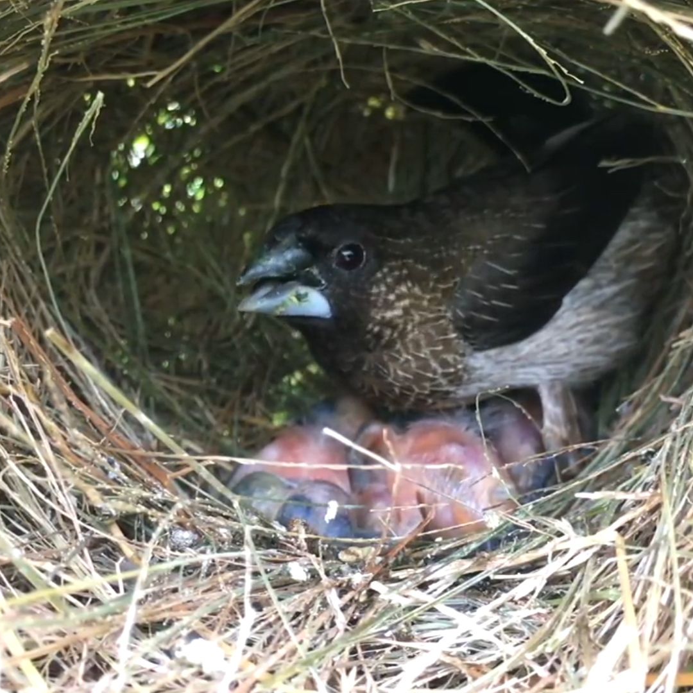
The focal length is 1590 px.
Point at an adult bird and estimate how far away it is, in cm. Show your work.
Pixel: (484, 278)
Endpoints: (241, 308), (677, 225)
Size in the image = √((677 − 241)² + (308 − 225)²) = 444 px
Real size ≈ 8.0 cm
Distance from the camera = focal length × real size ÷ size in the image = 1590 × 8.0 ÷ 444 = 28.6 cm
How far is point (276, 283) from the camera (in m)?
0.28
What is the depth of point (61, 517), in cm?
24.1
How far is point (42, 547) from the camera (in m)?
0.23
